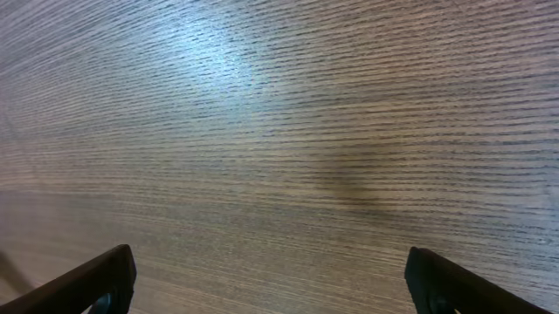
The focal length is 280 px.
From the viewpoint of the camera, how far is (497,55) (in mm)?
95

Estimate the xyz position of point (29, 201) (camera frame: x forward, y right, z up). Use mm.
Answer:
(287, -253, -47)

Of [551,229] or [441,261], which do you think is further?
[551,229]

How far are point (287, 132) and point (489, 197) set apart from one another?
3.46 inches

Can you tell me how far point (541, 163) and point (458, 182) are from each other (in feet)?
0.085

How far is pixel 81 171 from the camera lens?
0.227 meters

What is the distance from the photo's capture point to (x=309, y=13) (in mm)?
115

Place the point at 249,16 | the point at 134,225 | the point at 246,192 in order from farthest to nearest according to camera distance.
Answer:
the point at 134,225 → the point at 246,192 → the point at 249,16

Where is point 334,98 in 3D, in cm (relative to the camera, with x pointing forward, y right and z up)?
(12.3, 2.5, 2.5)

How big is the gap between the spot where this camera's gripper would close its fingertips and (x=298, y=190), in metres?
0.056

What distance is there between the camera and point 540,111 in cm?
9.5

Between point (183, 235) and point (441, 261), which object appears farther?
point (183, 235)

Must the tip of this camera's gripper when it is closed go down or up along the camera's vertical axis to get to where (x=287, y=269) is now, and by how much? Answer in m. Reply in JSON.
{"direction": "down", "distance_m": 0.034}

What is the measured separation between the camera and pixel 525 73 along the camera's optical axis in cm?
9.3

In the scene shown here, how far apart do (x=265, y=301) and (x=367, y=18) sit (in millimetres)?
176

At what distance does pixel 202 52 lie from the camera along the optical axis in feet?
0.465

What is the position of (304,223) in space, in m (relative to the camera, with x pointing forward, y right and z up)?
(0.153, 0.015, -0.036)

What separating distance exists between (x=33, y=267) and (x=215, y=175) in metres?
0.345

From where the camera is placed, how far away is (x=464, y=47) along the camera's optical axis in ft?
0.321

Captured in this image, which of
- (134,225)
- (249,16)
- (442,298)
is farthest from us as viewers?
(134,225)

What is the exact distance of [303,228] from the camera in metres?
0.154

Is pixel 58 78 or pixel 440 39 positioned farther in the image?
pixel 58 78

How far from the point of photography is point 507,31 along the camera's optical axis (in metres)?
0.092

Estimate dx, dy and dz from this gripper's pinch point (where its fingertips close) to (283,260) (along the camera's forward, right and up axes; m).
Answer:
(0.074, 0.004, -0.028)

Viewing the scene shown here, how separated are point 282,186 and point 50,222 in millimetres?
273

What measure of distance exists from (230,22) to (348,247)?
0.125 meters

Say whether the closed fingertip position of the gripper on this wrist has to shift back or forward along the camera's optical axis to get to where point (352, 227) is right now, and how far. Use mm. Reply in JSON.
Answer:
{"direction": "forward", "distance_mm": 47}
